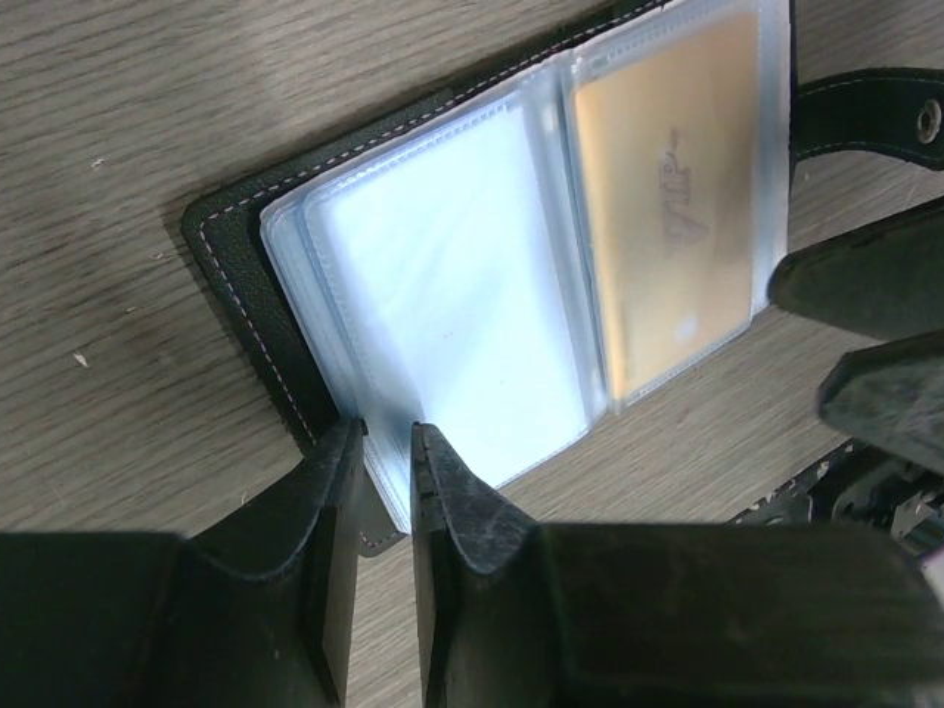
**Question:** Would a person carrying the card holder at (x=491, y=96) over to the black leather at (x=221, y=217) have to move it toward the right or the left side of the photo?
**Answer:** left

**Question:** Imagine someone sliding the card holder at (x=491, y=96) over to the golden-tan credit card. Right or left, in the image?
**Answer:** right

**Question:** Down or up: in the picture, where is the golden-tan credit card compared with the black leather?
**Answer:** up

**Question:** If the card holder at (x=491, y=96) were slid to the black leather, which way would it move in the image, down or up?
**Answer:** down

